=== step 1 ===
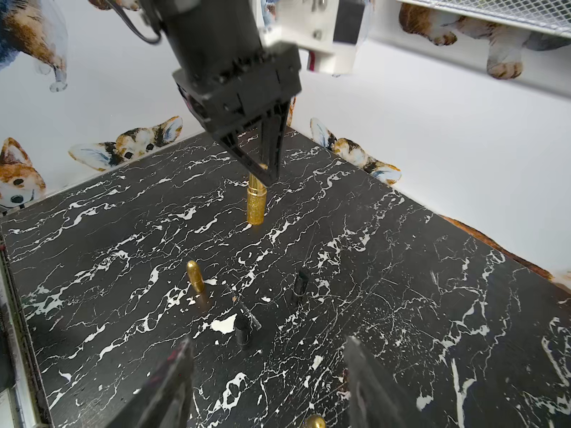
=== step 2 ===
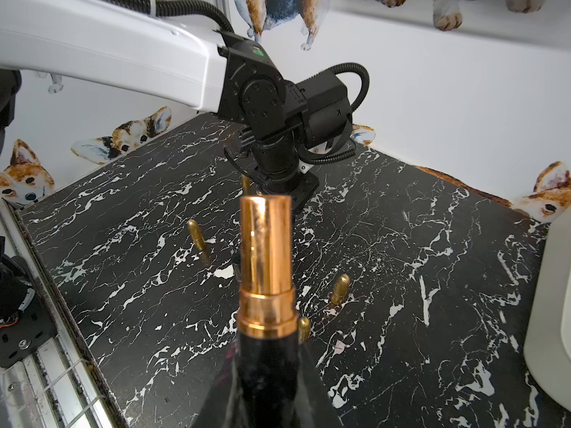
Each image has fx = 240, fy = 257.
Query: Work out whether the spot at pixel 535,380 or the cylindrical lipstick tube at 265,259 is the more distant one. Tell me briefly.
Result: The spot at pixel 535,380.
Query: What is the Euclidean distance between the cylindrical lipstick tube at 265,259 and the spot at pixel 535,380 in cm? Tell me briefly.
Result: Roughly 47.5cm in a straight line.
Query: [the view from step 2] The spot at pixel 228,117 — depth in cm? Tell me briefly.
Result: The camera is 22.7cm from the spot at pixel 228,117.
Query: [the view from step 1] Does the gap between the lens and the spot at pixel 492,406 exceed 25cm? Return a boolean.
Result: True
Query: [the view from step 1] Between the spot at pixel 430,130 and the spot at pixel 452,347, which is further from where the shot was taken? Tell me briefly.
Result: The spot at pixel 430,130, by depth.
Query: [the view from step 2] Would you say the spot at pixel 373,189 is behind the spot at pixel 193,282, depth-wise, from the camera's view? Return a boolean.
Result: True
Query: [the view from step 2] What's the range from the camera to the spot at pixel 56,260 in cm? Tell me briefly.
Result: The depth is 43.5cm.
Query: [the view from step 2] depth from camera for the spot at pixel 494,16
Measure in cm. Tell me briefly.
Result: The camera is 41.7cm from the spot at pixel 494,16.
